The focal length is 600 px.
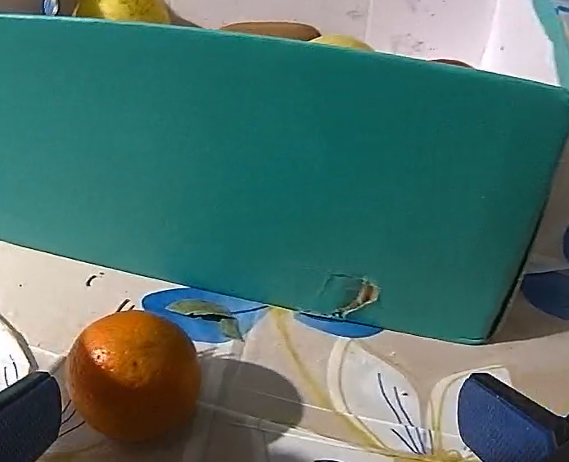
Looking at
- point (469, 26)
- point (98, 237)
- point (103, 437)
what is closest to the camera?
point (103, 437)

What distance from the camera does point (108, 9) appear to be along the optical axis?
1.088 ft

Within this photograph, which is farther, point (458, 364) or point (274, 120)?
point (458, 364)

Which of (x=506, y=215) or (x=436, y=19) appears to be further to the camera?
(x=436, y=19)

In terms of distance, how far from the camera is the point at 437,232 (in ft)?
0.635

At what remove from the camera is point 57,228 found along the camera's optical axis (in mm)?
237

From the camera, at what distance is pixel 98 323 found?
177mm

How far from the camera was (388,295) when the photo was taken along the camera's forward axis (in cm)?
21.6

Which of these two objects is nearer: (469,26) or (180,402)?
(180,402)

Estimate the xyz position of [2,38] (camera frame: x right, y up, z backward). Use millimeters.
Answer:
(-93, 64, -181)

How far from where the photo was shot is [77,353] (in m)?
0.174

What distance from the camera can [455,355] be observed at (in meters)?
0.221

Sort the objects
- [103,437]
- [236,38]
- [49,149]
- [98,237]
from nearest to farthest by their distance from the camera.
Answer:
[236,38] < [103,437] < [49,149] < [98,237]

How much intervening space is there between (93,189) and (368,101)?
0.107m

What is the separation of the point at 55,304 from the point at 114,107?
8.8 centimetres

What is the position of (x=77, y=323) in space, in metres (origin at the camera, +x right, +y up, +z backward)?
(-0.079, -0.035, -0.223)

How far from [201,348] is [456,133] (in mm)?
117

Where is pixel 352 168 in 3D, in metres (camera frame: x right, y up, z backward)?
(0.021, 0.019, -0.184)

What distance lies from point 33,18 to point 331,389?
158mm

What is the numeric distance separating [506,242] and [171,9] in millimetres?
284

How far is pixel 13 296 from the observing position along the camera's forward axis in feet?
0.754

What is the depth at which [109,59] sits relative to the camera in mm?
177

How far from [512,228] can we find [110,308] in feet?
0.493
